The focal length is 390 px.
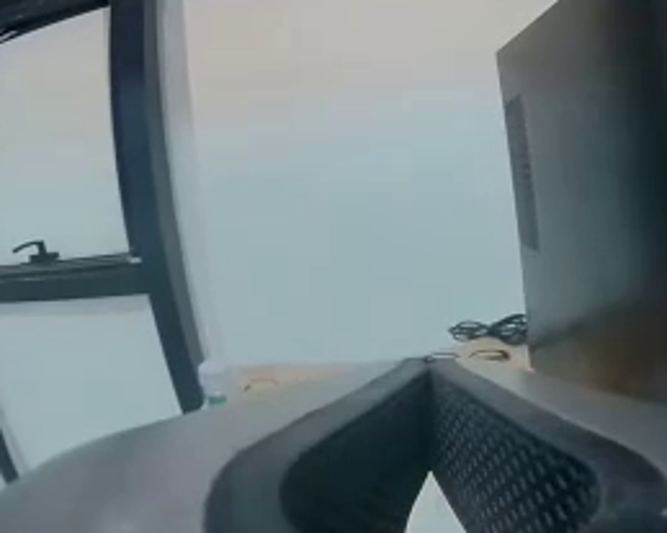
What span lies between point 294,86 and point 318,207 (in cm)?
31.4

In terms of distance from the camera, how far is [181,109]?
962 mm

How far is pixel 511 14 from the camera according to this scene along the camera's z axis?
81.8 centimetres

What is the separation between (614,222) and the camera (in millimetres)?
267

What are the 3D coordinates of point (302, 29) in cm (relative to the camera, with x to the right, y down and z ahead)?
(-10.1, -59.5, 88.4)

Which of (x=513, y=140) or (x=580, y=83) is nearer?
(x=580, y=83)

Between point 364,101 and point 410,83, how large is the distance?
128 mm

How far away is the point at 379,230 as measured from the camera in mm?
981

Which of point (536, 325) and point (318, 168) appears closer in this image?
point (536, 325)

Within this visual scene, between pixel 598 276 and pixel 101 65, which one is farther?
pixel 101 65

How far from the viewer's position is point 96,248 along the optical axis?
1067 mm

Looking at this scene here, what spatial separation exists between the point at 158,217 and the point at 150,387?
1.605 ft

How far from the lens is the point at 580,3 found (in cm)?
22.6

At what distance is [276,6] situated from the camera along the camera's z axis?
2.873 feet

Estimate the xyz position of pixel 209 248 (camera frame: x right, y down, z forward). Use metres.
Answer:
(-0.324, -0.041, 1.038)

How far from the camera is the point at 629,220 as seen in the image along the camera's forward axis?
0.244 m

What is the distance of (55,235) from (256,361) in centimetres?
68.1

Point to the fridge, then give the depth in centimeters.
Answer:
[619, 184], 24.6 centimeters
